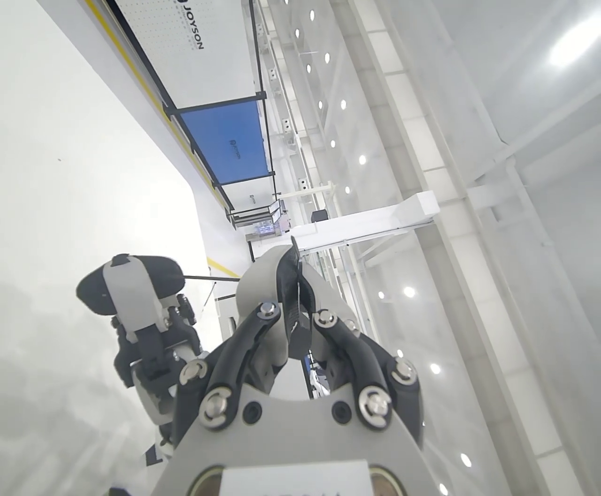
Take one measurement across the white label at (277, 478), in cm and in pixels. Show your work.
True size ≈ 3.4 cm
Opposite edges: (222, 478), (369, 478)
Apparent size = 369 - 222 = 147 px
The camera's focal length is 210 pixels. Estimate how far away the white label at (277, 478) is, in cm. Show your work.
Distance from the camera = focal length * true size / apparent size = 210 * 3.4 / 147 = 4.9 cm
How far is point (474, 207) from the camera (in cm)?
243.7
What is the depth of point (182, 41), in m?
1.637
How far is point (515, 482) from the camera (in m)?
2.119
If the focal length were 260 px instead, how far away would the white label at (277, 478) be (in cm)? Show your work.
Distance from the camera = focal length * true size / apparent size = 260 * 3.4 / 147 = 6.0 cm
